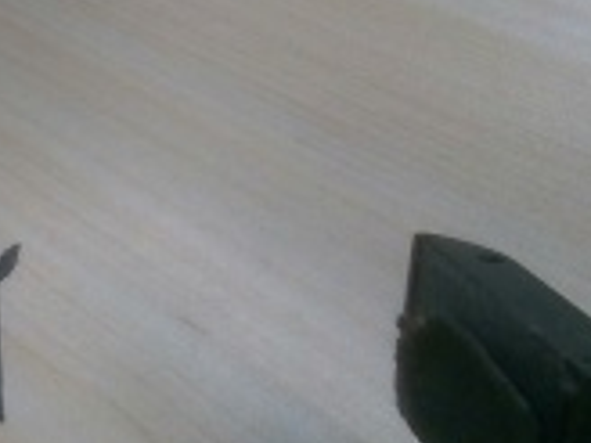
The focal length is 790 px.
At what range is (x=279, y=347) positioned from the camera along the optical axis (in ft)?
0.481

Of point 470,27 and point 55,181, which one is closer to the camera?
point 55,181

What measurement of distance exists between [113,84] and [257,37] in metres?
0.036

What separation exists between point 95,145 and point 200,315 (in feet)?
0.163

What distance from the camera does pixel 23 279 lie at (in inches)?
6.10

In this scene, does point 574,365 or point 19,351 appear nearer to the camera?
point 574,365

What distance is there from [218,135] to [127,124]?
0.021 meters

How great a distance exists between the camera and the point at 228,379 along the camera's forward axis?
143 millimetres

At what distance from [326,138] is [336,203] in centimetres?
1.7

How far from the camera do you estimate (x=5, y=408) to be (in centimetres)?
14.0

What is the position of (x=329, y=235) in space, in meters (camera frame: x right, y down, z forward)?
(0.006, 0.003, 0.160)

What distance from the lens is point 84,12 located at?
197mm

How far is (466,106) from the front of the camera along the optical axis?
0.177 m

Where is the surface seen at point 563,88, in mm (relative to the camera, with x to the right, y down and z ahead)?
(54, -28, 179)

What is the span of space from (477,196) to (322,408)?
54mm

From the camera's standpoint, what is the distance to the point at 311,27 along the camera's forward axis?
0.628 feet

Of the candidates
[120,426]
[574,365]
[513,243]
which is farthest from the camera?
[513,243]

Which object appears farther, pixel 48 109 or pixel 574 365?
pixel 48 109

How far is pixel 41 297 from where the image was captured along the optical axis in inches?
6.00

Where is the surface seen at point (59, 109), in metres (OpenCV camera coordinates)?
(-0.056, -0.027, 0.180)

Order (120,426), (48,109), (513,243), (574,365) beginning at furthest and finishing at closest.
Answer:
1. (48,109)
2. (513,243)
3. (120,426)
4. (574,365)

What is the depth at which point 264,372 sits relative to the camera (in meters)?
0.144

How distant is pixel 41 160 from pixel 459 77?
9.4 centimetres
